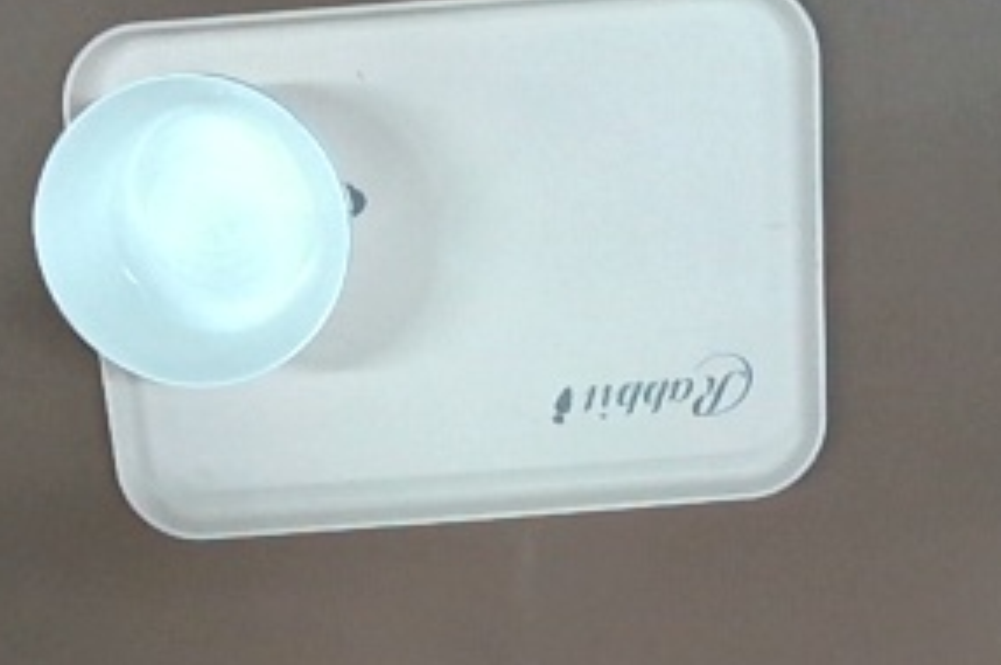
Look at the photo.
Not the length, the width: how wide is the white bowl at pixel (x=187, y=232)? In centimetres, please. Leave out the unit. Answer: 11.7
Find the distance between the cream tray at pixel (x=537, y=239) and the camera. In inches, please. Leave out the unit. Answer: 22.5
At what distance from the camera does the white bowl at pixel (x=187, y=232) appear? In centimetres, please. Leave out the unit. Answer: 55.3
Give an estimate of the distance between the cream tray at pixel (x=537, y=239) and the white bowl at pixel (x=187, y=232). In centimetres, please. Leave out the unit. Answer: 14.4
